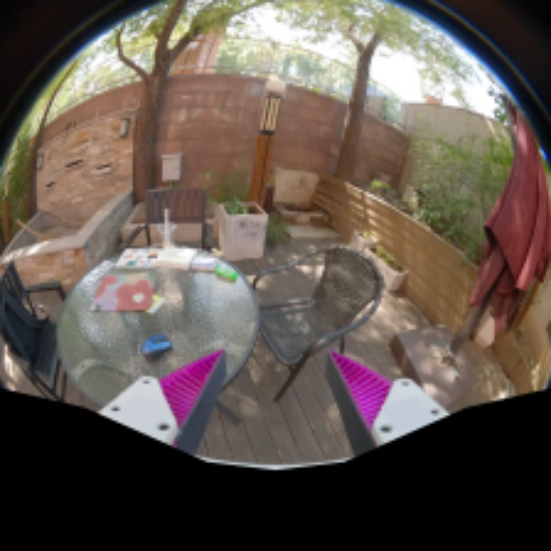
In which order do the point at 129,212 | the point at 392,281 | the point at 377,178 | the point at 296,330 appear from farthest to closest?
1. the point at 377,178
2. the point at 129,212
3. the point at 392,281
4. the point at 296,330

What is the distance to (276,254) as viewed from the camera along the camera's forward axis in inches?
99.49

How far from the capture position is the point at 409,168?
412.4 centimetres

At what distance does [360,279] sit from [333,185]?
2.768 m

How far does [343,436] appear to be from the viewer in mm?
932

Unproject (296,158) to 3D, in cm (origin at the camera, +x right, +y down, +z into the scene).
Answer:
(37.4, -211.4, 350.9)

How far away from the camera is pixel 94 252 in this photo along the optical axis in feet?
5.153

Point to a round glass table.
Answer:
[212,316]

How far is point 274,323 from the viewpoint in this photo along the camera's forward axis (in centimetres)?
112.6

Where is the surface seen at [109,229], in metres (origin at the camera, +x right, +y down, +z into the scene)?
(-1.962, -0.529, 1.920)

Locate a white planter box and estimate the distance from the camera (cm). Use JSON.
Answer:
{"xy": [242, 232], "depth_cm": 209.7}

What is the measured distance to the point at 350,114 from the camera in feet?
8.752

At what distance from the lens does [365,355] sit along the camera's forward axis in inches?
58.89

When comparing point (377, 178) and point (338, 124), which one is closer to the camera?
point (338, 124)

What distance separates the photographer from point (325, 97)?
2853 millimetres

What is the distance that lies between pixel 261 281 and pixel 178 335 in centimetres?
150.3

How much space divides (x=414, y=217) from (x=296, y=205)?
7.051 ft

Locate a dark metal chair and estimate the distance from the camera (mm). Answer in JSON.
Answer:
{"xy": [338, 298], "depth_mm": 1167}

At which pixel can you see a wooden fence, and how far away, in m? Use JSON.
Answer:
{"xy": [399, 247], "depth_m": 2.287}

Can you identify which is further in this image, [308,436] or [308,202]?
[308,202]

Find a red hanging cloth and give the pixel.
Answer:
(522, 222)

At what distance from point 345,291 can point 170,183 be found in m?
3.263

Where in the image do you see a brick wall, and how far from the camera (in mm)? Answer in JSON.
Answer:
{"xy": [227, 124], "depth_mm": 2795}
